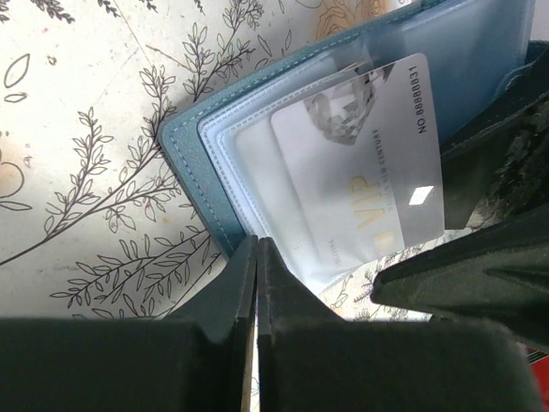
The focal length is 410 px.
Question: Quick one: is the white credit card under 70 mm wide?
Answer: Yep.

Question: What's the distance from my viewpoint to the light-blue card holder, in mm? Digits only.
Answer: 140

